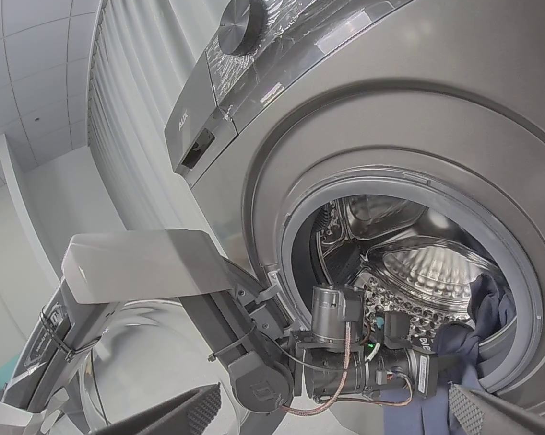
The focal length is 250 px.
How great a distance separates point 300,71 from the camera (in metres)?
0.198

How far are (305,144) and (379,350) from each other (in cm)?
22.6

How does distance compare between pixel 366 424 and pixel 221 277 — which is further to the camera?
pixel 366 424

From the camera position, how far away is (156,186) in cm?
201.9

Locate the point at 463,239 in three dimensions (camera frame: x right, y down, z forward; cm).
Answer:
(37.6, 3.2, 40.3)

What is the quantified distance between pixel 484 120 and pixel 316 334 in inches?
9.07

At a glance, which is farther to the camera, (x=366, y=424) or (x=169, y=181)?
(x=169, y=181)

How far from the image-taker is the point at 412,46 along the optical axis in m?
0.131

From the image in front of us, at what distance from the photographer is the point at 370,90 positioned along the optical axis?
0.169 m

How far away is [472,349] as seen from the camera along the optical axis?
0.226 meters

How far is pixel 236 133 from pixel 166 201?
6.139 ft

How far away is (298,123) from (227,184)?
15.6 centimetres

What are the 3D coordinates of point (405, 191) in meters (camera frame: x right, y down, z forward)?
(0.102, -0.024, 0.178)

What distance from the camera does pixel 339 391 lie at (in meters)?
0.197

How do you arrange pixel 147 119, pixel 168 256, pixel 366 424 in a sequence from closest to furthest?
pixel 168 256, pixel 366 424, pixel 147 119

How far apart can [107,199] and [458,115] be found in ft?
14.344

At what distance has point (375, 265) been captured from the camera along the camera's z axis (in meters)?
0.599

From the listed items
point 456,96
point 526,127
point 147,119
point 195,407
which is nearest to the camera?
point 195,407

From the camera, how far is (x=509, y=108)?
4.05 inches

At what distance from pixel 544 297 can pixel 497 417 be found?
0.159 metres

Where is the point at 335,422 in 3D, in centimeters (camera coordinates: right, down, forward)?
(15.6, 59.4, 55.4)

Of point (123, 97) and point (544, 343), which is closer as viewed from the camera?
point (544, 343)
